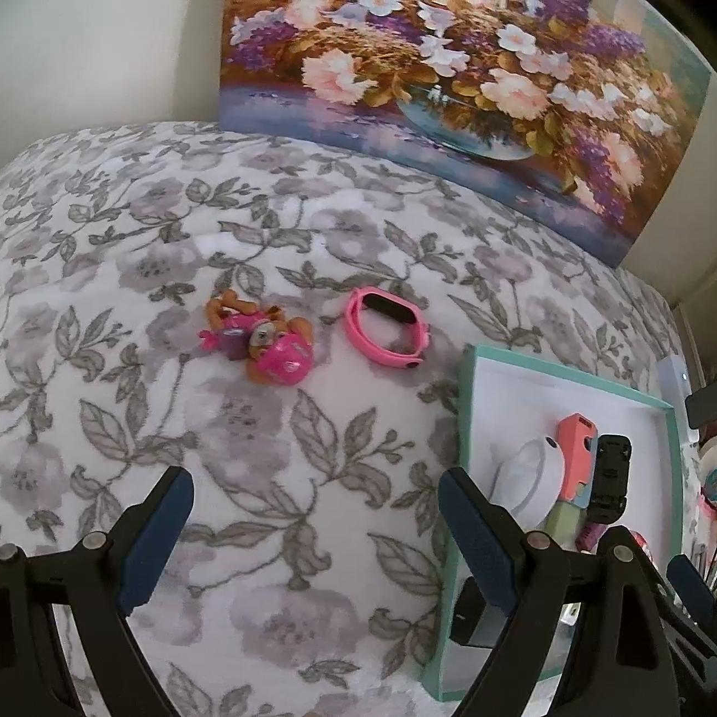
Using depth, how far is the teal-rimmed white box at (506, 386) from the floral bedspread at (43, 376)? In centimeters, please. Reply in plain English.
35.6 cm
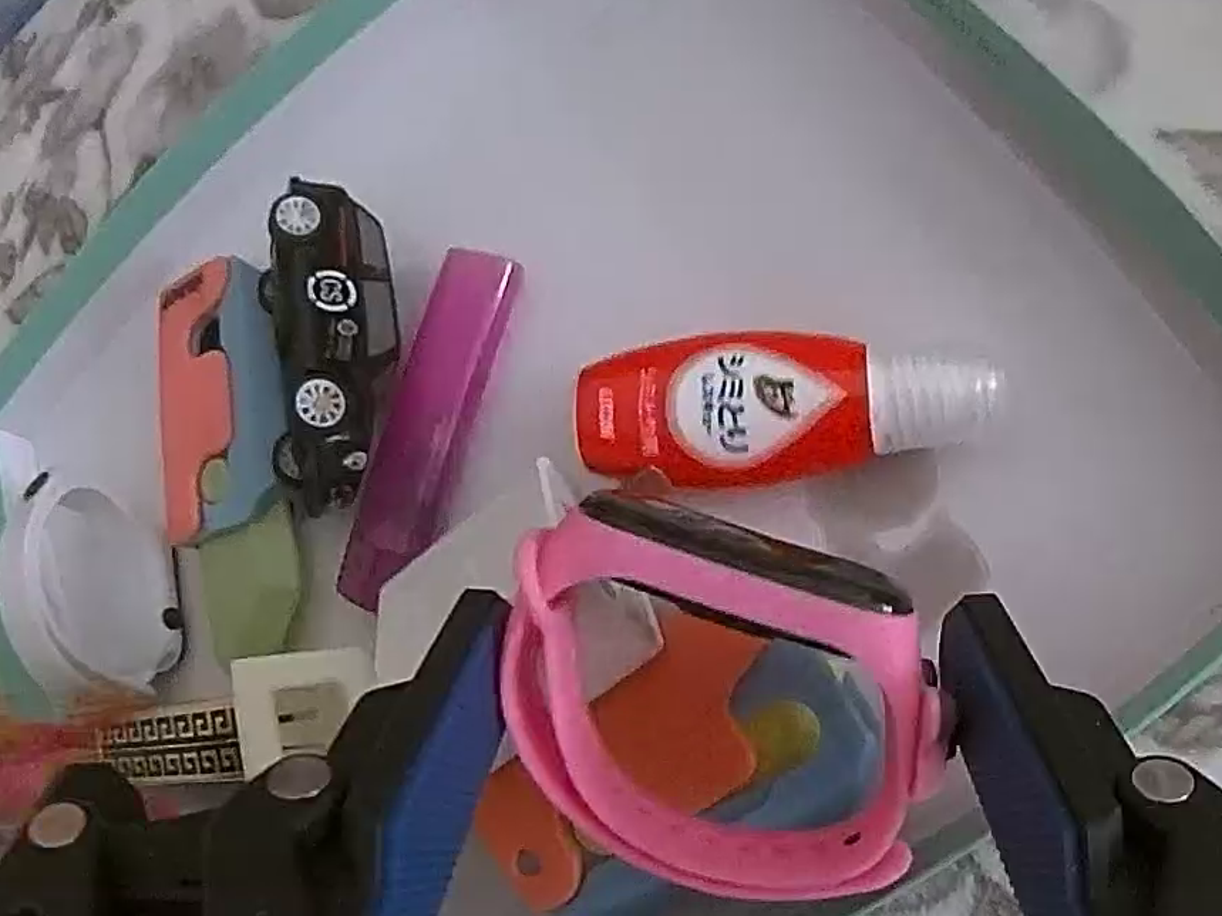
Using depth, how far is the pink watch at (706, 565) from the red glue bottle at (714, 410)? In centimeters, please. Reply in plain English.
4.6 cm
